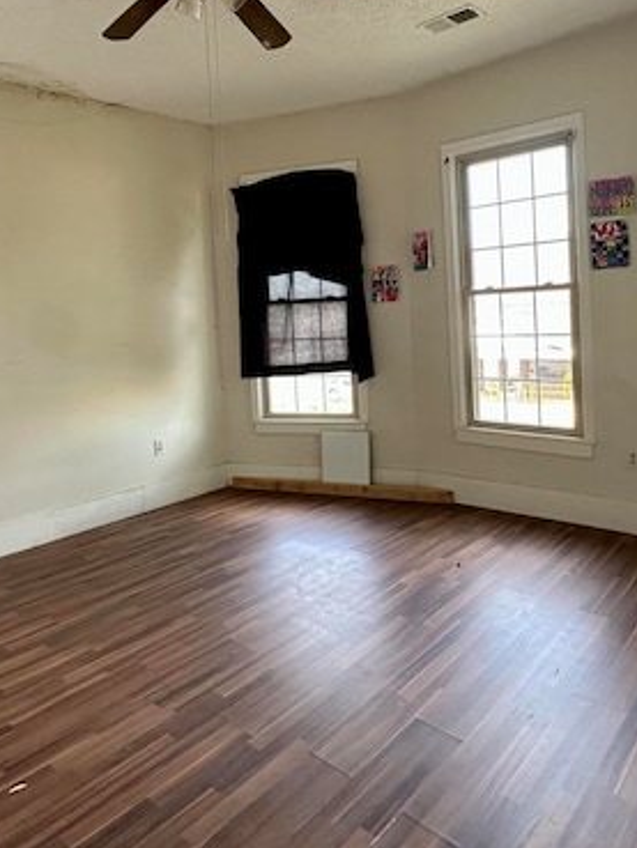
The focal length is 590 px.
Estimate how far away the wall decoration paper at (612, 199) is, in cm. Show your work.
Endpoints: (587, 196), (636, 196)
Physical size ~ 28.9 cm
Apparent size = 636 - 587 = 49 px
Distance = focal length * physical size / apparent size = 590 * 28.9 / 49 = 348.0 cm
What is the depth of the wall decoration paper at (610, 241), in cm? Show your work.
Endpoints: (610, 218), (610, 269)
Physical size ~ 29.5 cm
Apparent size = 269 - 218 = 51 px
Distance = focal length * physical size / apparent size = 590 * 29.5 / 51 = 341.3 cm
